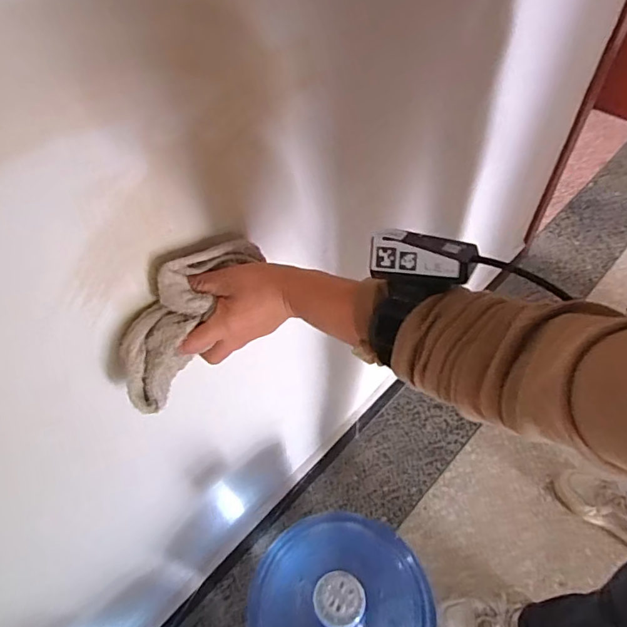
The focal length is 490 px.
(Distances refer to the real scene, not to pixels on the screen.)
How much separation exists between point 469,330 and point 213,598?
90.1 cm

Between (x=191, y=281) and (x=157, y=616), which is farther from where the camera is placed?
(x=157, y=616)

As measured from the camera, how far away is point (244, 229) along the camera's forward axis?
449 mm

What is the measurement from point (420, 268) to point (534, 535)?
904 mm

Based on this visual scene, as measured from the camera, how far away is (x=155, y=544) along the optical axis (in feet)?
2.27

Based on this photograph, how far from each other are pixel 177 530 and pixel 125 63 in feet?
2.15

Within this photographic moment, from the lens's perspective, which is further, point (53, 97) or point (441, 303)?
point (441, 303)

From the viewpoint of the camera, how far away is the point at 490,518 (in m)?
1.02

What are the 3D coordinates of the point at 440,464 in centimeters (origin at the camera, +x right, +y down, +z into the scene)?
(28.3, 33.6, 108.0)

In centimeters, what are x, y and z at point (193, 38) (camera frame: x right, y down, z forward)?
(-7.5, -17.2, 30.4)

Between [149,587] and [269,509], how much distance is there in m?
0.26

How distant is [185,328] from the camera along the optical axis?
0.40 metres

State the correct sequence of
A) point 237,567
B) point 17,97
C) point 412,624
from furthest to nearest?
point 237,567 → point 412,624 → point 17,97

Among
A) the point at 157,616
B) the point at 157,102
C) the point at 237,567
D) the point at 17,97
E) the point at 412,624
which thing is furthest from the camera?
the point at 237,567

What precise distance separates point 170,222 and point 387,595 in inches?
21.41

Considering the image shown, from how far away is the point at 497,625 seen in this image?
830 millimetres

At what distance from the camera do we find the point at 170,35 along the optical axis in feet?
0.95

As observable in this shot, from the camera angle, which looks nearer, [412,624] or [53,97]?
[53,97]

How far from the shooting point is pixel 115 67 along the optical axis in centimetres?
27.9

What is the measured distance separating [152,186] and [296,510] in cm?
85.0

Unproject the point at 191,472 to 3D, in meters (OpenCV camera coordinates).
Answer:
(-0.167, 0.217, 0.665)

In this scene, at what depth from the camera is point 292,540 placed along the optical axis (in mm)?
685

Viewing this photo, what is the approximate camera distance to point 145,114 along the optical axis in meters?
0.31
